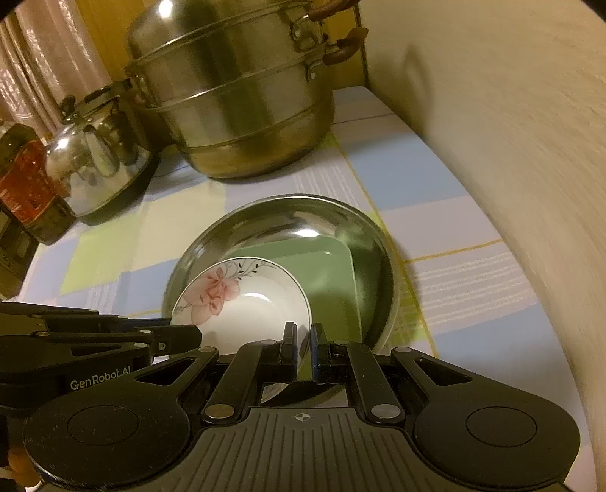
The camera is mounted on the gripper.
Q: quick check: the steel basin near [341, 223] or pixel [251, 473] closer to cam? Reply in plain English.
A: Comparing the steel basin near [341, 223] with pixel [251, 473], the nearer to the camera is pixel [251, 473].
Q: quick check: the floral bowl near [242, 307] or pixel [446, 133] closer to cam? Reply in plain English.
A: Comparing the floral bowl near [242, 307] with pixel [446, 133], the nearer to the camera is the floral bowl near [242, 307].
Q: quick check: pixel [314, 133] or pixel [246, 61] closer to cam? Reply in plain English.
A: Comparing pixel [314, 133] with pixel [246, 61], the nearer to the camera is pixel [246, 61].
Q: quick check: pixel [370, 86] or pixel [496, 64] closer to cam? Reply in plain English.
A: Comparing pixel [370, 86] with pixel [496, 64], the nearer to the camera is pixel [496, 64].
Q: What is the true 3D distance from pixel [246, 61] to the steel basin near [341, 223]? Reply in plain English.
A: The estimated distance from the steel basin near [341, 223] to pixel [246, 61] is 20.4 centimeters.
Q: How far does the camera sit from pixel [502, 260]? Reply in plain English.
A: Pixel [502, 260] is at a depth of 22.6 centimeters.
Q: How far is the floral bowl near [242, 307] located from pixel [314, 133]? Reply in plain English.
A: The Euclidean distance from the floral bowl near [242, 307] to pixel [314, 133] measures 27.1 centimeters.
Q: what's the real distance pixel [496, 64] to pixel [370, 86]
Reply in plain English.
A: Measured point to point, pixel [496, 64] and pixel [370, 86] are 39.2 centimeters apart.
